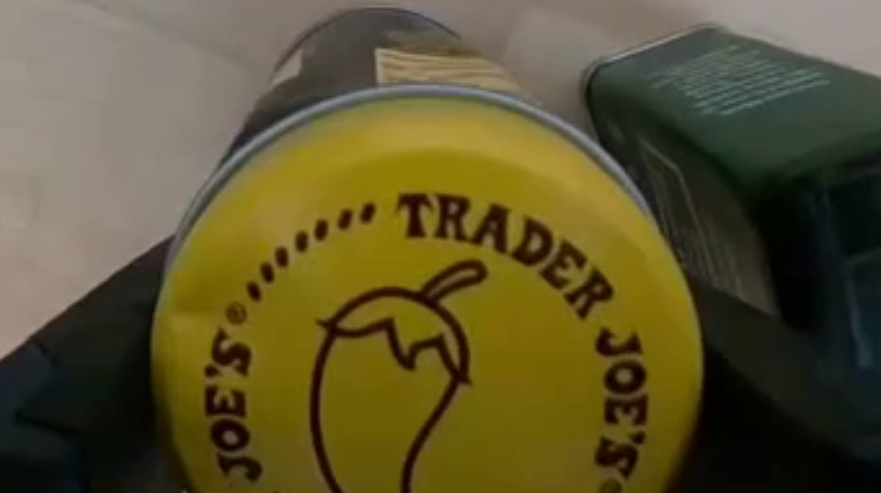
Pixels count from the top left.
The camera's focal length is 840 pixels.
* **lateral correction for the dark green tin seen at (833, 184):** Right
